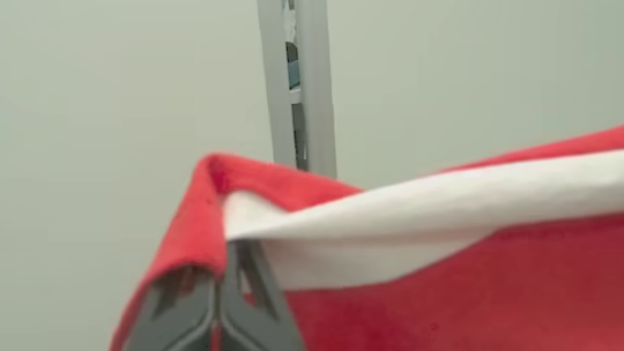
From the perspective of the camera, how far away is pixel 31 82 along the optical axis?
1.854ft

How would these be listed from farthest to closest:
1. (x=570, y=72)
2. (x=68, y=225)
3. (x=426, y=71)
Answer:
1. (x=570, y=72)
2. (x=426, y=71)
3. (x=68, y=225)

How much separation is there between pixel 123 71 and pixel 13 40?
0.120 metres

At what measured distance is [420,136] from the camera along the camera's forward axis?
2.560 ft

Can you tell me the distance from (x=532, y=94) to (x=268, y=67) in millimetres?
374

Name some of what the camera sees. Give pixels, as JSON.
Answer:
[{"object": "white band", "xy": [552, 195]}]

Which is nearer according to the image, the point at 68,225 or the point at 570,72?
the point at 68,225

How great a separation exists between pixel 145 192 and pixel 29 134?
0.149 m

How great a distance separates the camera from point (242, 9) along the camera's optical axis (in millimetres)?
650

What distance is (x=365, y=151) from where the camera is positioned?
756 mm

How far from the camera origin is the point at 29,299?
613 mm

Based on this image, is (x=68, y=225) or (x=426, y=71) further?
(x=426, y=71)

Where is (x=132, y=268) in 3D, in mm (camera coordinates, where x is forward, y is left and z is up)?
(662, 218, -114)

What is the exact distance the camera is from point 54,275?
620 millimetres

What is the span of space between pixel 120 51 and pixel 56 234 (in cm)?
22.5

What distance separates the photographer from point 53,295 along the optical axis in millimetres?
625

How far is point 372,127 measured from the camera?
750 millimetres

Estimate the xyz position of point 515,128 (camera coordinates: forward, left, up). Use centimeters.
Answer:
(83.5, -27.1, 6.2)
